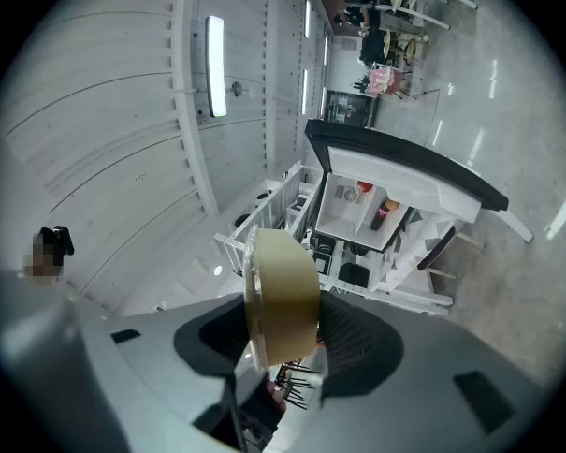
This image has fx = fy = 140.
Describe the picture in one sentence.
A gripper holds a pale yellow block-like item in front of an open fridge in a large room with white walls and a shiny grey floor.

Camera-to-container at pixel 283,295 range (m)? Return JSON.
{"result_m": 0.08}

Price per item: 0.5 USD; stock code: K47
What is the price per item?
0.5 USD

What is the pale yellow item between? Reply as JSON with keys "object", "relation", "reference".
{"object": "pale yellow item", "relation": "between", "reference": "gripper fingers"}

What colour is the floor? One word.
Grey

